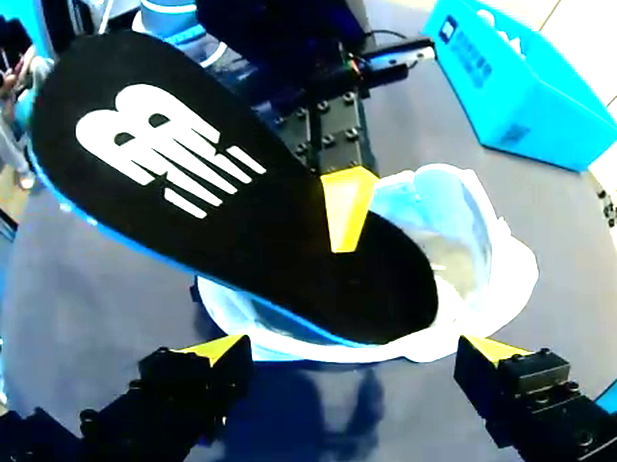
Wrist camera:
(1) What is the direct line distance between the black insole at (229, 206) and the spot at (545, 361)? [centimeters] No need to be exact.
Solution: 11
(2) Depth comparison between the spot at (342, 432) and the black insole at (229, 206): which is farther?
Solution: spot at (342, 432)
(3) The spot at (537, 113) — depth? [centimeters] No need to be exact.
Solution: 27
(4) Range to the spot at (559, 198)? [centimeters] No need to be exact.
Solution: 33
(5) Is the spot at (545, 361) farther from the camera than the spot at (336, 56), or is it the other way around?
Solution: spot at (336, 56)
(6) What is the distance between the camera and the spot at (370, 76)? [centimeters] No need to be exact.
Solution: 14
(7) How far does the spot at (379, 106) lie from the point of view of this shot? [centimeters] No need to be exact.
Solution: 35
